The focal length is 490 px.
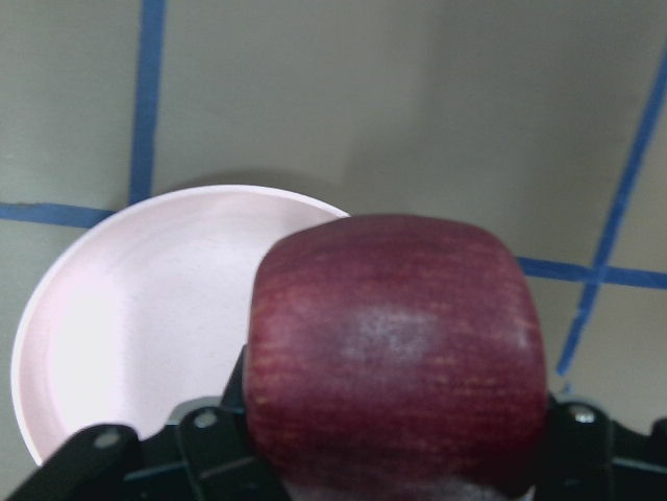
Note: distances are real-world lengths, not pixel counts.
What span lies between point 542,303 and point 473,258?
18.1cm

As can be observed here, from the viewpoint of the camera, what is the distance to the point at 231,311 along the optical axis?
24.5 centimetres

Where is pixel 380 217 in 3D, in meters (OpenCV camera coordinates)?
(0.010, -0.008, 0.128)

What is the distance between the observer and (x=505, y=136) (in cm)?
24.2

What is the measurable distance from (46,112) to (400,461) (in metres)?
0.206

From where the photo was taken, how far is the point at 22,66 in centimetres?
20.5

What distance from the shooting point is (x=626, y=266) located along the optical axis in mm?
273

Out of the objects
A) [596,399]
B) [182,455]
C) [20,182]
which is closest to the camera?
[182,455]

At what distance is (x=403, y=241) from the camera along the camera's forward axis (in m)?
0.115

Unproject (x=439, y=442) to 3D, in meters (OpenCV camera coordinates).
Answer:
(0.020, 0.040, 0.101)

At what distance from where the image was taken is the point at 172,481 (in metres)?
0.091

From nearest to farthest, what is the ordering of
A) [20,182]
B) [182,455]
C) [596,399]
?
[182,455] < [20,182] < [596,399]

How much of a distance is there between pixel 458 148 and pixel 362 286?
15.4 centimetres

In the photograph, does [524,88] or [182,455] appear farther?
[524,88]

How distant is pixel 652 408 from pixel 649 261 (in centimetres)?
10.2

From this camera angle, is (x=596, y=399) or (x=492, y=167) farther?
(x=596, y=399)

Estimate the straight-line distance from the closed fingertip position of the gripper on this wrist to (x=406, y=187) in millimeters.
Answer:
110

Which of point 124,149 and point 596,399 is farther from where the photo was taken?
point 596,399

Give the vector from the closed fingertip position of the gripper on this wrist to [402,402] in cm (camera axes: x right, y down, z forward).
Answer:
(0.1, -0.7, -5.8)

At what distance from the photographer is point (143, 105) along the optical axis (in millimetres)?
216

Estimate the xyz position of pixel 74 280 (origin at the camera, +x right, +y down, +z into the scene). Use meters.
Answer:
(-0.118, 0.014, 0.215)

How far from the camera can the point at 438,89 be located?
0.756 feet

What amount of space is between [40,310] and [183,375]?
74 mm

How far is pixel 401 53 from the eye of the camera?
224 mm

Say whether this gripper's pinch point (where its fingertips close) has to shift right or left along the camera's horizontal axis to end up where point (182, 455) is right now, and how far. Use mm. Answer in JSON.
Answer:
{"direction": "left", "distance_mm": 43}

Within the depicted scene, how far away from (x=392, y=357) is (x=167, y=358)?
0.178m

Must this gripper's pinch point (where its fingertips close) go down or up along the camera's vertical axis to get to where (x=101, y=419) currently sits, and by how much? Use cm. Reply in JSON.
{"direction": "down", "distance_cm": 4.7}
